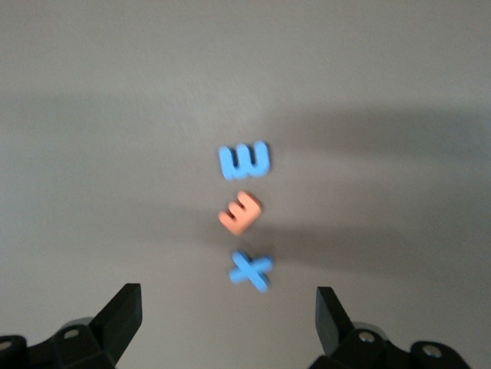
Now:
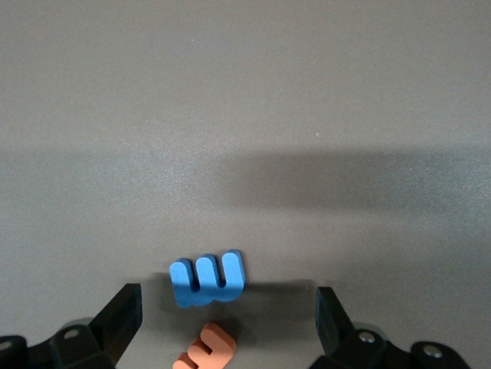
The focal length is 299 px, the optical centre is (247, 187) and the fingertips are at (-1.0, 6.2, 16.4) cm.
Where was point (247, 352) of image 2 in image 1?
[281, 263]
